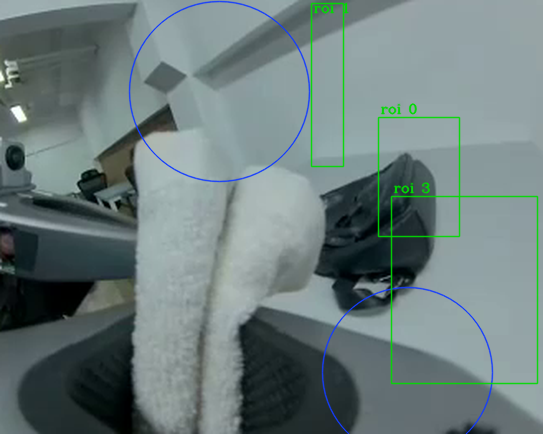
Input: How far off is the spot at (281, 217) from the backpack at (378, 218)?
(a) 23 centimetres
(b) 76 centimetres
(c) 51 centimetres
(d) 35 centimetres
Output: (d) 35 centimetres
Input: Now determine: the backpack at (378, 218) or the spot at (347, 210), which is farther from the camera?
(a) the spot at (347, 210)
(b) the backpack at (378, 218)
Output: (a) the spot at (347, 210)
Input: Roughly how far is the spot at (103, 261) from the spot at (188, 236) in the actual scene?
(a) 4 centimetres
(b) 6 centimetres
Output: (b) 6 centimetres
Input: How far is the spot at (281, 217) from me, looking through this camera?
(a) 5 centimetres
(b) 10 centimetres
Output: (b) 10 centimetres
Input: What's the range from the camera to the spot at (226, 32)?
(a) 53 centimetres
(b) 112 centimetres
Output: (b) 112 centimetres
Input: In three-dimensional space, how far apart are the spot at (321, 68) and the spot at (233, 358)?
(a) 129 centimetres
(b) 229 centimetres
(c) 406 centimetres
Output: (a) 129 centimetres
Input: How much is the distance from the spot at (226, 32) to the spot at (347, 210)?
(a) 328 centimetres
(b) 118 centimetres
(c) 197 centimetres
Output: (b) 118 centimetres
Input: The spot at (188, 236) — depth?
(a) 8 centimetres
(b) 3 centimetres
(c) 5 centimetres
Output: (a) 8 centimetres
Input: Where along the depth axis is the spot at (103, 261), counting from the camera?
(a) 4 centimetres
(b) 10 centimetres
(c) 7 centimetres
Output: (b) 10 centimetres
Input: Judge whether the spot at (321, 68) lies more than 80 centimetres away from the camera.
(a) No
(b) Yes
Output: (b) Yes
